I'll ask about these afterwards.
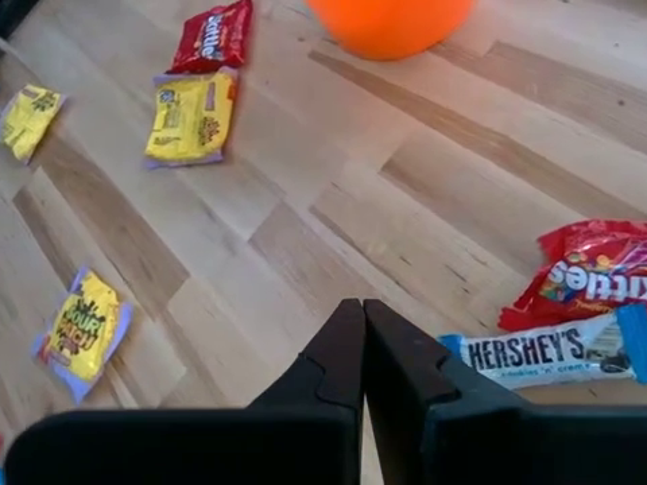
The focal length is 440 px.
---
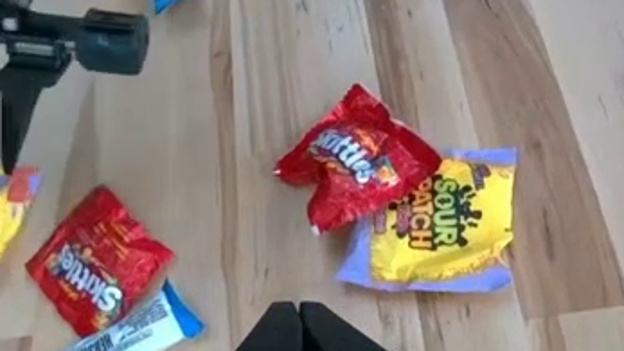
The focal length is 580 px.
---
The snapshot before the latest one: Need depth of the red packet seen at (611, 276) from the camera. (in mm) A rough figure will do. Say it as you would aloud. one hundred ninety-nine millimetres
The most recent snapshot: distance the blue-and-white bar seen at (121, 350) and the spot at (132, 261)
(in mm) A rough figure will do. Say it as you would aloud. fifty-two millimetres
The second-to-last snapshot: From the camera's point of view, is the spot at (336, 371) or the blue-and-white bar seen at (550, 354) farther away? the blue-and-white bar seen at (550, 354)
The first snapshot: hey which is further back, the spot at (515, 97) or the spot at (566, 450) the spot at (515, 97)
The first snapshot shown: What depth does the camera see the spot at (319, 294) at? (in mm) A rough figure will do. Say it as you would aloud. two hundred seventy millimetres
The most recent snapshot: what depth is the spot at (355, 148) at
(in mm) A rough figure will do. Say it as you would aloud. three hundred three millimetres
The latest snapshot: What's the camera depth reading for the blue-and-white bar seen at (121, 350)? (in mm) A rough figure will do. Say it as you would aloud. two hundred eighty-seven millimetres
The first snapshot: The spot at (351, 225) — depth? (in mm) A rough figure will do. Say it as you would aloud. two hundred seventy-six millimetres
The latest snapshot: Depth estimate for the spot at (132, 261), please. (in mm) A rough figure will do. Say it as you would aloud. three hundred eighteen millimetres
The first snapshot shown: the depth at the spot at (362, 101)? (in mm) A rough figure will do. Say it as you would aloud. three hundred one millimetres
